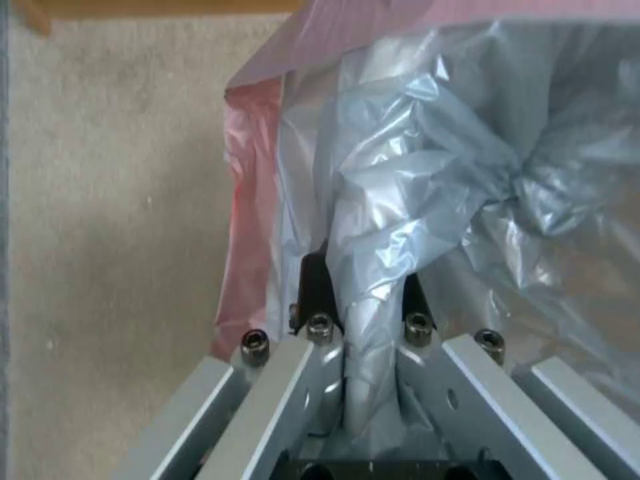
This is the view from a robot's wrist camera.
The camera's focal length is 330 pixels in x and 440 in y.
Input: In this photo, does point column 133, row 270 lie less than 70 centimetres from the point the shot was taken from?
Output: Yes
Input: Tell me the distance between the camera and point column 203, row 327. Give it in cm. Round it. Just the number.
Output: 36
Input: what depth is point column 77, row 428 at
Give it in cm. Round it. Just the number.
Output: 32
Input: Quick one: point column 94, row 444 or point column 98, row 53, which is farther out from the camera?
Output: point column 98, row 53
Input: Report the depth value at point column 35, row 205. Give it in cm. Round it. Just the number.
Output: 35
